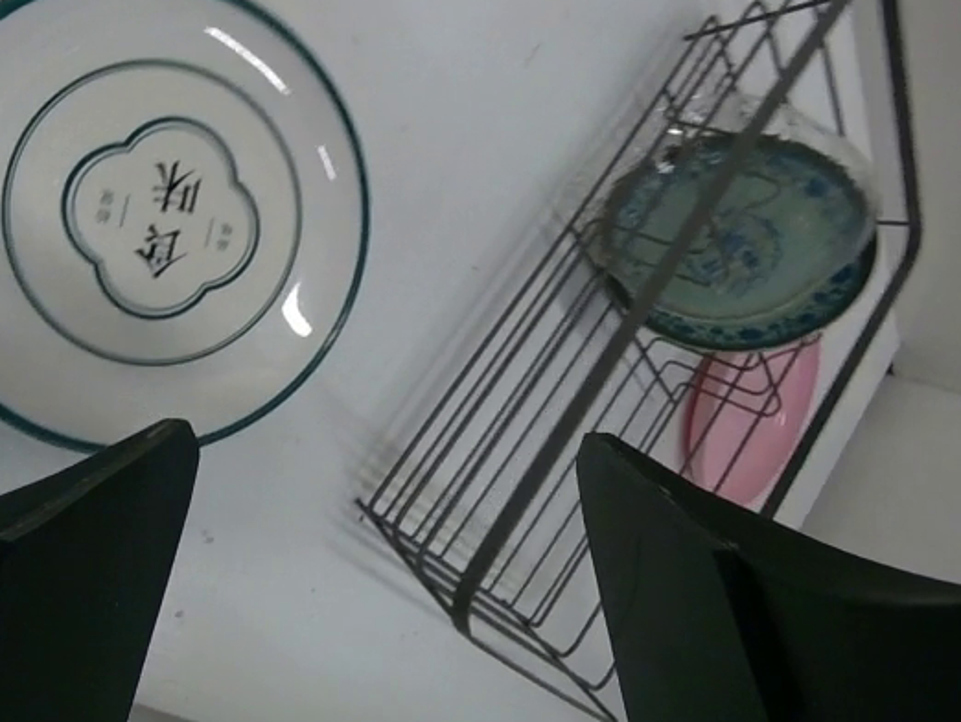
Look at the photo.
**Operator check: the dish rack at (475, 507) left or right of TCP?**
It's right for the dish rack at (475, 507).

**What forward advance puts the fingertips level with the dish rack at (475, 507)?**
Around 13.4 centimeters forward.

